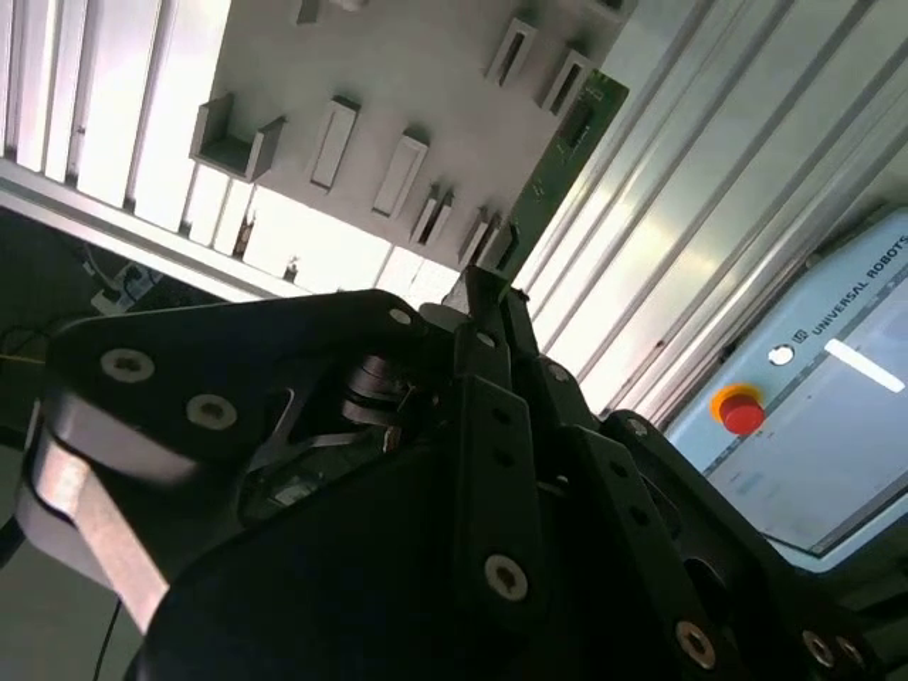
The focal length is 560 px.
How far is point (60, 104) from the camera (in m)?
0.358
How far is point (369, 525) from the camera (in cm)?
7.2
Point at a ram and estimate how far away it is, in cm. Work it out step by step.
Position in the image: (566, 142)
Endpoints: (501, 271), (611, 79)
Apparent size = sqrt((611 - 501)**2 + (271 - 79)**2) = 221 px
Physical size ~ 6.2 cm
Distance = focal length * physical size / apparent size = 560 * 6.2 / 221 = 15.7 cm
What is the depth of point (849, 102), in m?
0.341
